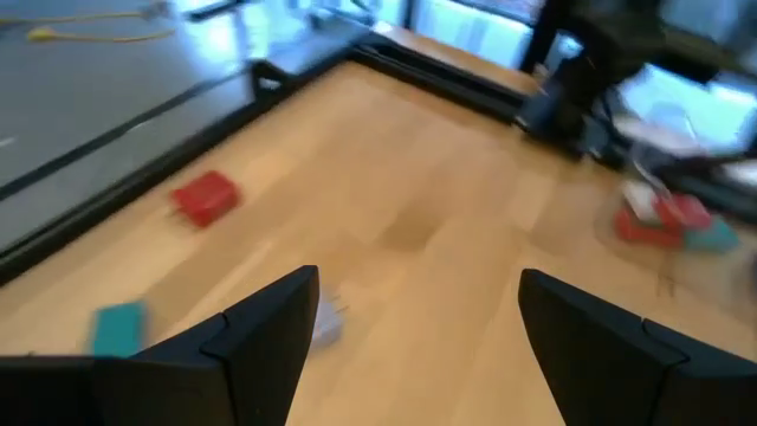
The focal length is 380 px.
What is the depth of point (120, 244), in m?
0.374
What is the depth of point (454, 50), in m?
0.714
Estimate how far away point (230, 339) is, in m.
0.064
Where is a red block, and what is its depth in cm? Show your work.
Location: (206, 199)
Endpoints: (183, 213), (231, 181)
Apparent size = sqrt((231 - 183)**2 + (213 - 181)**2) = 58 px
True size ~ 5.8 cm
Distance = focal length * true size / apparent size = 380 * 5.8 / 58 = 38.0 cm
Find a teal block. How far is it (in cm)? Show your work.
Location: (116, 341)
Endpoints: (93, 327), (144, 330)
Apparent size = sqrt((144 - 93)**2 + (330 - 327)**2) = 51 px
True size ~ 3.9 cm
Distance = focal length * true size / apparent size = 380 * 3.9 / 51 = 29.1 cm
